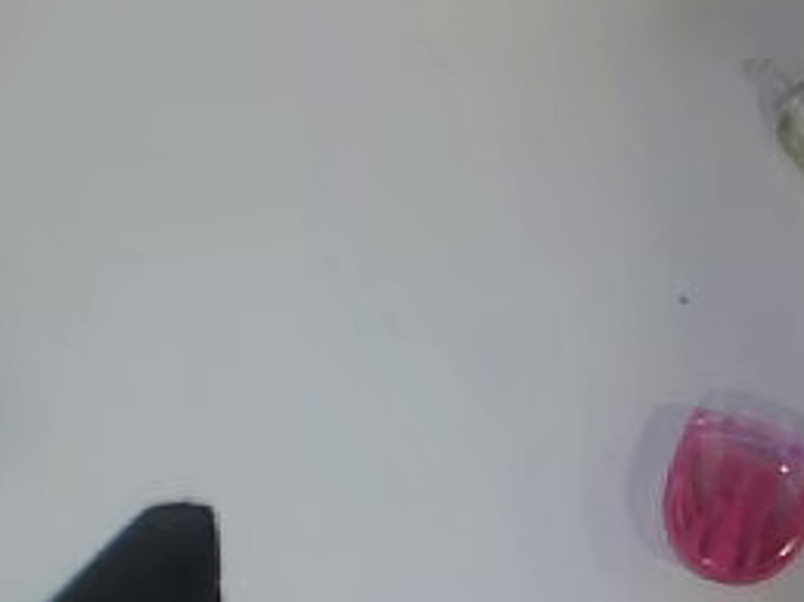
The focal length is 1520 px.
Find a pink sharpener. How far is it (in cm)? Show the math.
Location: (752, 467)
Edge pixels: (714, 581), (771, 410)
Span in pixels = sqrt((771 - 714)**2 + (581 - 410)**2) = 180 px
Actual span ~ 4.8 cm
Distance = focal length * actual span / span in pixels = 1520 * 4.8 / 180 = 40.5 cm
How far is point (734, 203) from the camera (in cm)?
41.3
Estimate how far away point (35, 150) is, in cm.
42.3
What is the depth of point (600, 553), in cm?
39.3
